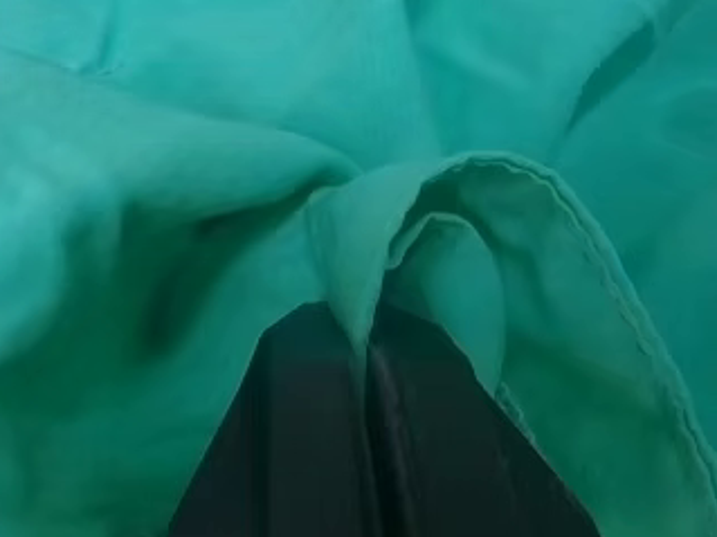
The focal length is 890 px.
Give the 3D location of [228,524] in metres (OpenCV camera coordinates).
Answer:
(-0.010, 0.019, 0.065)

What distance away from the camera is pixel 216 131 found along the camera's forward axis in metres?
0.095

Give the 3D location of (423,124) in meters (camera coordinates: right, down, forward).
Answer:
(0.008, -0.018, 0.111)

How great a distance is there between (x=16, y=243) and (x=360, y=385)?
33mm

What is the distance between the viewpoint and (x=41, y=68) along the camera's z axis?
10.1cm

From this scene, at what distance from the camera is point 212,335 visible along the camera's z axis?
3.76 inches

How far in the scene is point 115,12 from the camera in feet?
0.416

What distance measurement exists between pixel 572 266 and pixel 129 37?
0.070 m

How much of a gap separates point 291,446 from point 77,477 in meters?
0.024

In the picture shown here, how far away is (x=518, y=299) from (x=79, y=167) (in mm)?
49

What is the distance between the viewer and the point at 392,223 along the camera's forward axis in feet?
0.278

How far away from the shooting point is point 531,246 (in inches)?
3.86

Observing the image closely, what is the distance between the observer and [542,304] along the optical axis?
100 millimetres

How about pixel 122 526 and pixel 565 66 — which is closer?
pixel 122 526

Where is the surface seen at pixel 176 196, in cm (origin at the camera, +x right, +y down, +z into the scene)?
(-1.9, -0.7, 8.9)

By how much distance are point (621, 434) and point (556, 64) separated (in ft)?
0.152

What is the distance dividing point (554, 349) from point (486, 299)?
11 millimetres

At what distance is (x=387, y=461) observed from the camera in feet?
0.227

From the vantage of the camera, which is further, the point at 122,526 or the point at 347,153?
the point at 347,153

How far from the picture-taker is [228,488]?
0.223 feet
